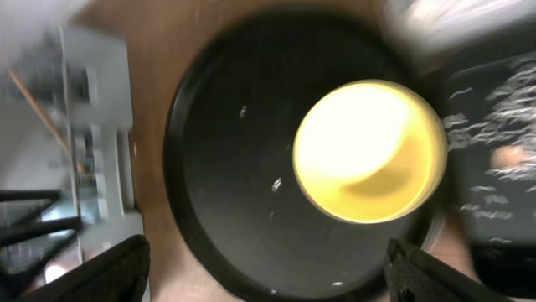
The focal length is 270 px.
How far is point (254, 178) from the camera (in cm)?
35.1
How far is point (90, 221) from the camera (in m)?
0.415
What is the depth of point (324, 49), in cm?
29.8
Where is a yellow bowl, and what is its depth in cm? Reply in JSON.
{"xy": [369, 154], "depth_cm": 27.1}
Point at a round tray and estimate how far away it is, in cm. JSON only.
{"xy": [281, 254], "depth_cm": 33.2}
